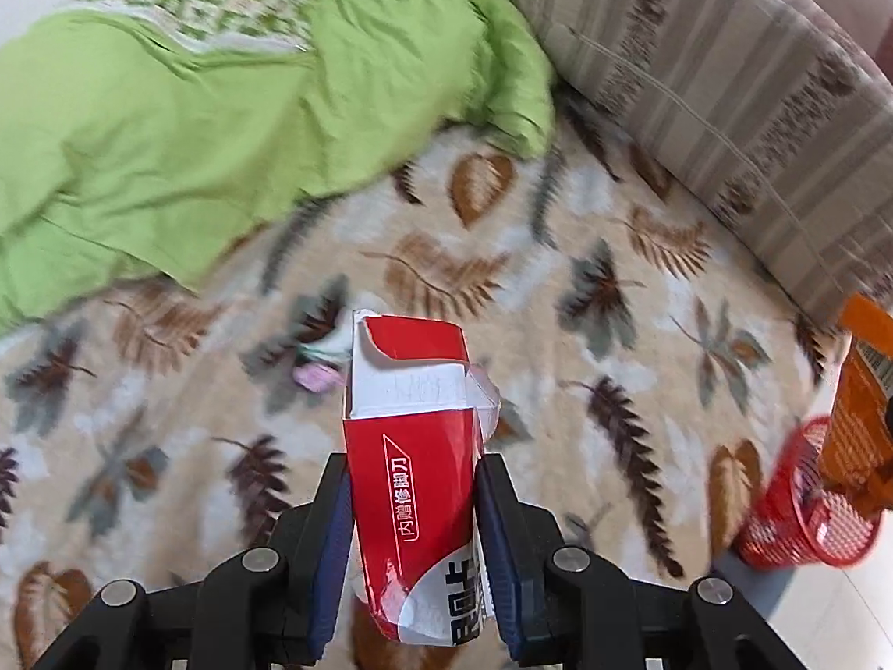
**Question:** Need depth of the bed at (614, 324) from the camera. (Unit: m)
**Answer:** Depth: 0.543m.

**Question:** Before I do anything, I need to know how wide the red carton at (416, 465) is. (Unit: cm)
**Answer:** It's about 2.9cm across.

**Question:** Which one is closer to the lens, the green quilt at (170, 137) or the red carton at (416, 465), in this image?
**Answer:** The red carton.

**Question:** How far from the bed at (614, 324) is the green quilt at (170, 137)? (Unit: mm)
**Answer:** Close to 569mm.

